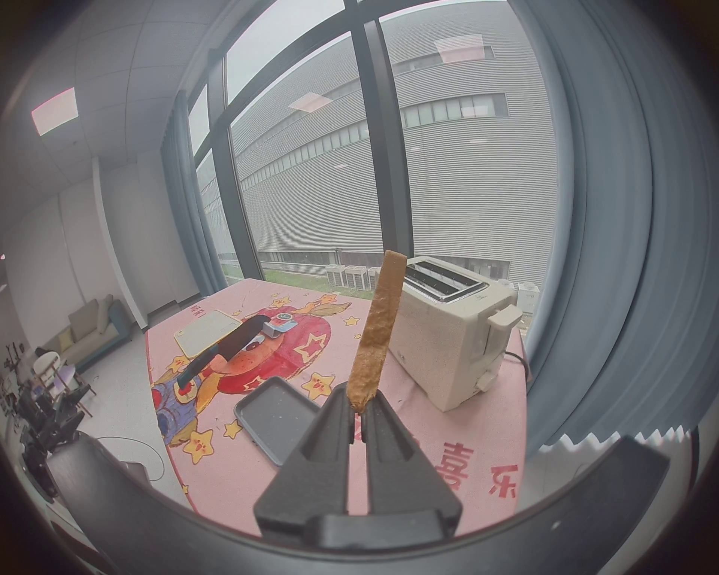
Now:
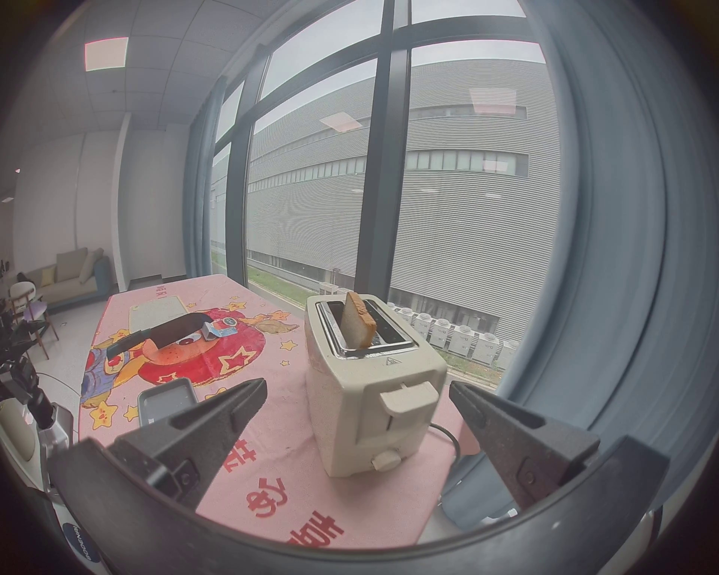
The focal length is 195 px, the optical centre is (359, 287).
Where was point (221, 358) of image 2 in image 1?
[297, 349]
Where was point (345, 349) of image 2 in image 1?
[443, 297]
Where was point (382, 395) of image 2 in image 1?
[490, 318]
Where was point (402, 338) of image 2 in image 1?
[474, 281]
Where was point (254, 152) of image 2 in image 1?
[236, 152]
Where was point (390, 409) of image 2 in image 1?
[499, 325]
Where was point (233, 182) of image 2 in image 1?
[226, 188]
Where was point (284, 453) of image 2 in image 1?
[399, 405]
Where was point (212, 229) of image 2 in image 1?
[216, 240]
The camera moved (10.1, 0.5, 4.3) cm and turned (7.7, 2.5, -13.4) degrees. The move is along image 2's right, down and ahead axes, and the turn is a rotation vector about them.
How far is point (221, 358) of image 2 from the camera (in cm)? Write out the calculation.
In image 1: (297, 349)
Lens distortion: too large to triangulate
Depth by eye ~ 35.4 cm
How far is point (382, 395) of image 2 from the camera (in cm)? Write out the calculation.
In image 1: (490, 318)
Lens distortion: too large to triangulate
Depth by eye ~ 14.4 cm
